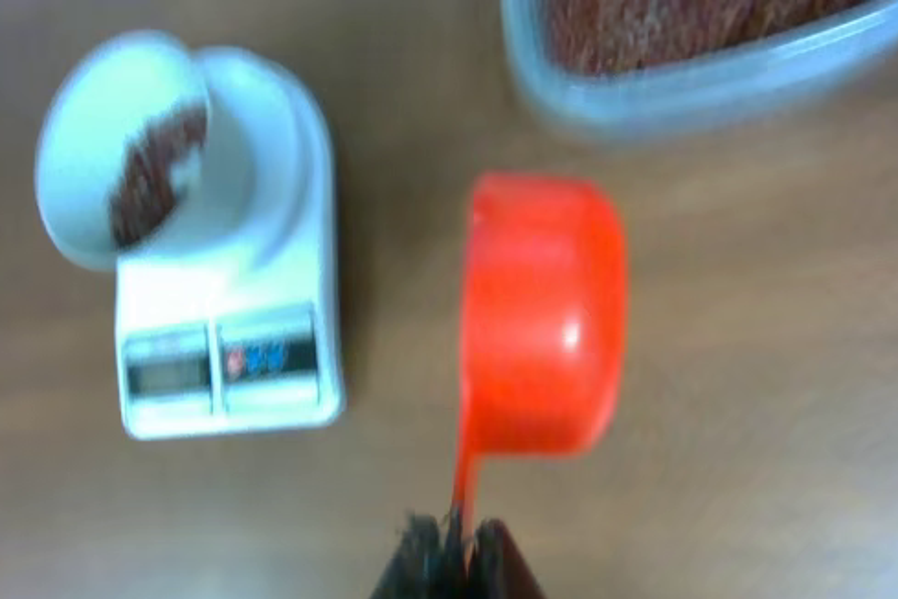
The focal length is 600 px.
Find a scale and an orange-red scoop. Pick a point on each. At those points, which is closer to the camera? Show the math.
Scale: pixel (226, 302), depth ≈ 34.3 cm
Orange-red scoop: pixel (544, 294), depth ≈ 9.6 cm
Depths: 9.6 < 34.3
Answer: orange-red scoop
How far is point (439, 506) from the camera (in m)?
0.306
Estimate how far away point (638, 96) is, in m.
0.225
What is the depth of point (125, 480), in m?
0.382
